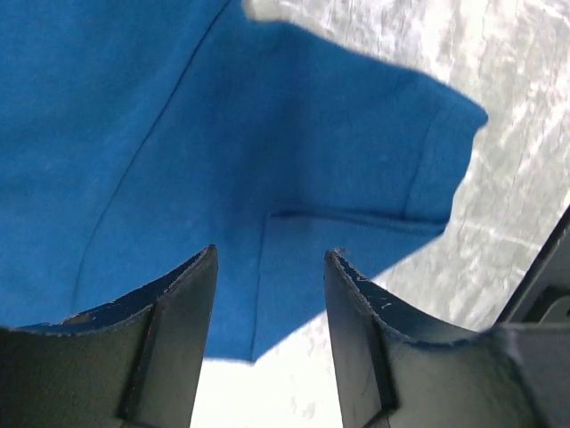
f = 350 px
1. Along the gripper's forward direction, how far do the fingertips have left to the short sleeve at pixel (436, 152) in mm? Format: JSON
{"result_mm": 51}
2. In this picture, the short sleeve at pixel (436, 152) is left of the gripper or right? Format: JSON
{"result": "right"}
